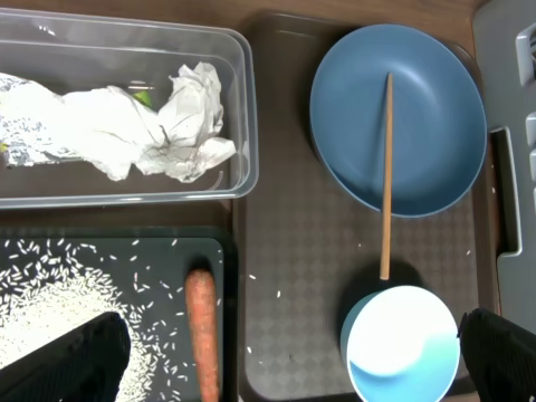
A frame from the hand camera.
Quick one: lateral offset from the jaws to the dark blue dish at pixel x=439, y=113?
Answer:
0.174 m right.
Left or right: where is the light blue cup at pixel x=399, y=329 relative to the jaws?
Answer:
Right.
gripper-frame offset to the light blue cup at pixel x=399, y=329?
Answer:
0.117 m right, 0.224 m down, 0.220 m forward.
